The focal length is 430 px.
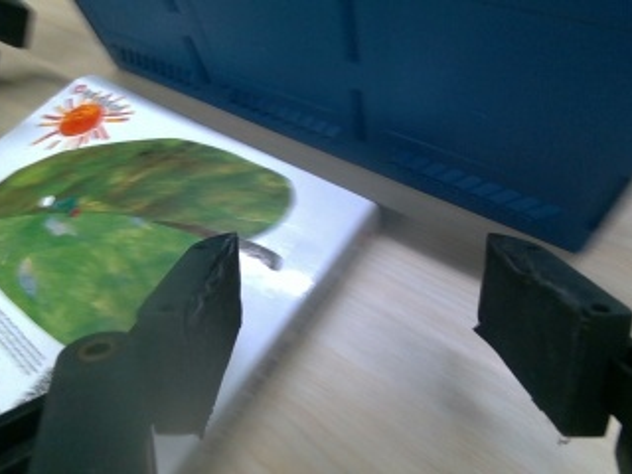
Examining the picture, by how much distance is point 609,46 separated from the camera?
0.09 meters

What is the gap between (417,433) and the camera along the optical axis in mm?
123

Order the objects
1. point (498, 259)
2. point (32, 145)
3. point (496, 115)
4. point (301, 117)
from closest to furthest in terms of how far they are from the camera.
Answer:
point (498, 259), point (496, 115), point (301, 117), point (32, 145)

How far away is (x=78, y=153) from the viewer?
0.20 m

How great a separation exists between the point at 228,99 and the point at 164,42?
3.5cm

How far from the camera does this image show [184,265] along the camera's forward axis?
0.08 metres

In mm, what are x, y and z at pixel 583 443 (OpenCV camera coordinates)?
(73, 56, 115)

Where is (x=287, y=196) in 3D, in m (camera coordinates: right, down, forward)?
(-0.011, -0.015, 0.161)

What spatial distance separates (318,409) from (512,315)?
7.0 centimetres

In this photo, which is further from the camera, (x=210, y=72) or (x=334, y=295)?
(x=210, y=72)

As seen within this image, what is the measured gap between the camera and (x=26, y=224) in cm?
17.6

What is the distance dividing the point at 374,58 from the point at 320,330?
87 mm

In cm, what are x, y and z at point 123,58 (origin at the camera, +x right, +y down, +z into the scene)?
(-10.0, -9.3, 22.2)

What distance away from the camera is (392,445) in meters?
0.12

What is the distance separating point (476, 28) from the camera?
101mm

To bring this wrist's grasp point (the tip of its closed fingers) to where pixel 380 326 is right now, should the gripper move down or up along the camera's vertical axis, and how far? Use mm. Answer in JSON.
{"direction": "down", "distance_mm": 23}

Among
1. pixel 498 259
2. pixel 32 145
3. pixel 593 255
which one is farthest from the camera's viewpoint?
pixel 32 145

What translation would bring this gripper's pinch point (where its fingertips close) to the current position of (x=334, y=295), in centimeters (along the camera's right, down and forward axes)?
(-0.4, 1.4, 3.7)

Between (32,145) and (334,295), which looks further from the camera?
(32,145)

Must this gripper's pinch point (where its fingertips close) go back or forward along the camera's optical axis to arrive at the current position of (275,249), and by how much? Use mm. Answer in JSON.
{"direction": "forward", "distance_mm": 39}

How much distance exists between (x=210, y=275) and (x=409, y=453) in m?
0.08

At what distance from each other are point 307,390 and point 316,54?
0.11m

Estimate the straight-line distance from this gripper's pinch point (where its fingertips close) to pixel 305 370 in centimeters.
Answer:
4.7

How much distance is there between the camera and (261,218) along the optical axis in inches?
6.23

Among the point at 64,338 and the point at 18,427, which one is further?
the point at 64,338

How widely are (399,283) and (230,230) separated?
0.06m

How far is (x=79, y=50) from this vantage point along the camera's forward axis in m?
0.27
